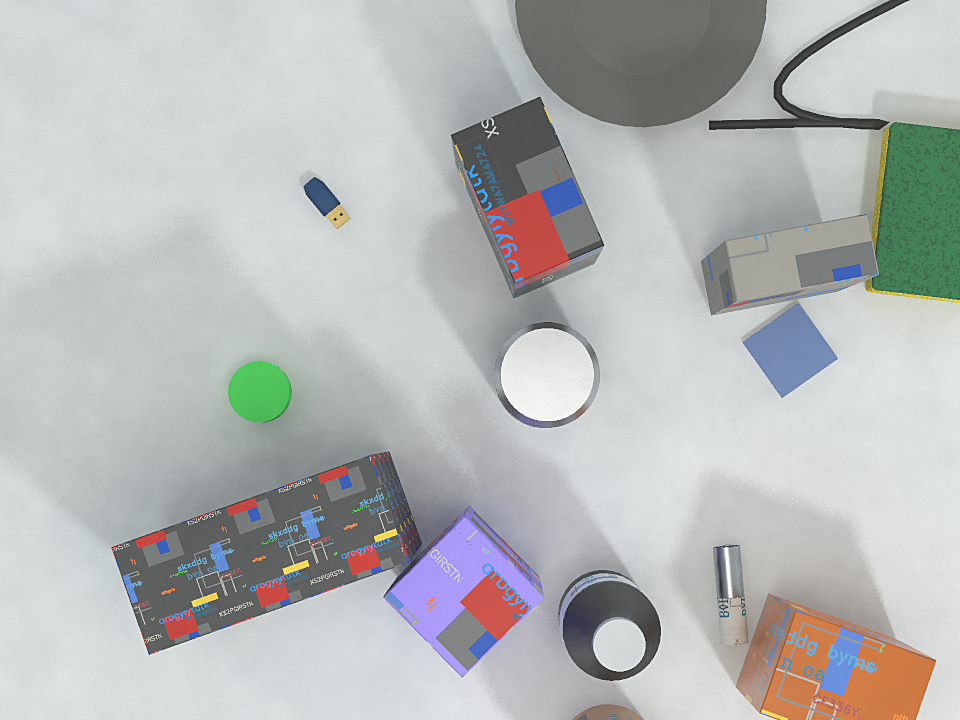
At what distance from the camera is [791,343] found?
161.8 centimetres

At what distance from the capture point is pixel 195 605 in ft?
4.570

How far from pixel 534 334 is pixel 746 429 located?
0.198m

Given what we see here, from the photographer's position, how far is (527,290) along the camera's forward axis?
1.596m

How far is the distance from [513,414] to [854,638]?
25.0 centimetres

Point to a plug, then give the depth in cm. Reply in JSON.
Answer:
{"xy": [326, 202], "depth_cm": 161.9}

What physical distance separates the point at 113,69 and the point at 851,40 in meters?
0.499

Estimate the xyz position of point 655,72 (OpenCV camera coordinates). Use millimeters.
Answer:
(118, -194, 1625)

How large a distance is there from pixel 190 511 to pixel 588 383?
302 mm

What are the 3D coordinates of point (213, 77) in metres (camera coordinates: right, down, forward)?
(-0.180, -0.191, 1.632)

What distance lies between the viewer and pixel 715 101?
5.288 feet

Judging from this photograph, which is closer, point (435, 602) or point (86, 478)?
point (435, 602)

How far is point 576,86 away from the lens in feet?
5.303

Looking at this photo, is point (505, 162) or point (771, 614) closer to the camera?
point (505, 162)

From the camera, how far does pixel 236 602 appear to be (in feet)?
4.569

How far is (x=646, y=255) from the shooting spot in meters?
1.626

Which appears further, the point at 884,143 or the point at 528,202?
the point at 884,143

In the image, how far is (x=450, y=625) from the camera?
1420 millimetres
